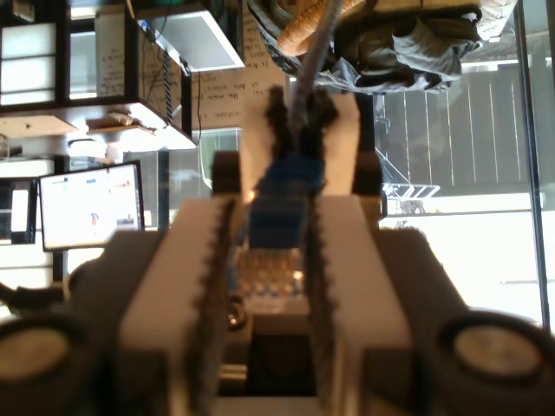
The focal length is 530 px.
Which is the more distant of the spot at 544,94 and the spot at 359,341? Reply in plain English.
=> Looks like the spot at 544,94.
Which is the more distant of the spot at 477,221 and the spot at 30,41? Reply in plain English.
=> Looks like the spot at 477,221.
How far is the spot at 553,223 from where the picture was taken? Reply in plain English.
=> Somewhere near 2.99m.
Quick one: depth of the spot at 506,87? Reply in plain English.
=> I'd estimate 3.05m.
